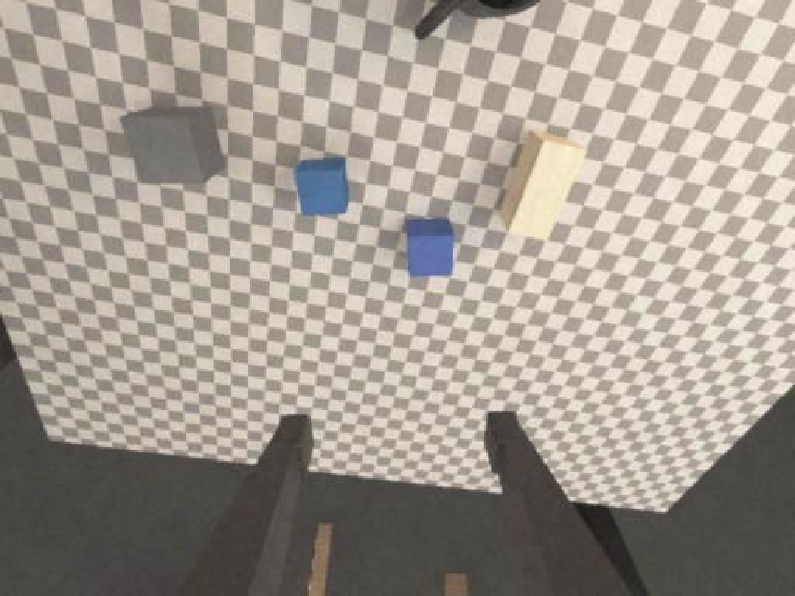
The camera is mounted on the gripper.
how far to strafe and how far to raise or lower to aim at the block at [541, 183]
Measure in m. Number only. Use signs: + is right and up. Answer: (0.125, 0.032)
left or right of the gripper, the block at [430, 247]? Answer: right
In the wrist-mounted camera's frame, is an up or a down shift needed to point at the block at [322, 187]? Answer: up
